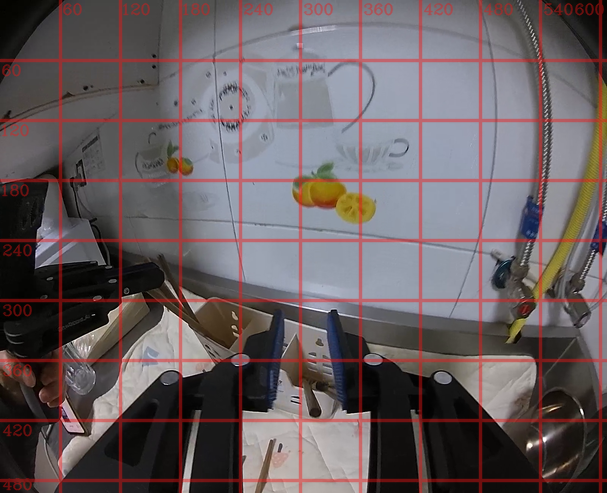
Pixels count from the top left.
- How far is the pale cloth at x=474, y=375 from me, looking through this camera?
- Around 0.260 m
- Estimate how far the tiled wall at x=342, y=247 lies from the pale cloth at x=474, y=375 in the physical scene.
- Around 0.302 m
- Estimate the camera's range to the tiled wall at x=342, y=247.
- Around 0.292 m
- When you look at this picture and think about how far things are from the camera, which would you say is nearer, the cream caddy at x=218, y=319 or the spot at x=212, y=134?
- The spot at x=212, y=134
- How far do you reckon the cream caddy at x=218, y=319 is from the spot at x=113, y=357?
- Around 0.334 m
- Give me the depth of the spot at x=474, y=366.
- Around 0.261 m
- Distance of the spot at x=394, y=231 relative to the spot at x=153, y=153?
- Around 0.401 m
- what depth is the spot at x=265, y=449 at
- Around 0.236 m
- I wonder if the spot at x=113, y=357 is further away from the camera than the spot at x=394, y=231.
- Yes
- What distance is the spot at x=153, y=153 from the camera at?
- Around 0.317 m
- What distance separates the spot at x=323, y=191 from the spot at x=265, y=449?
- Around 0.349 m
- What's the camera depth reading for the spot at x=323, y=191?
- Around 0.262 m
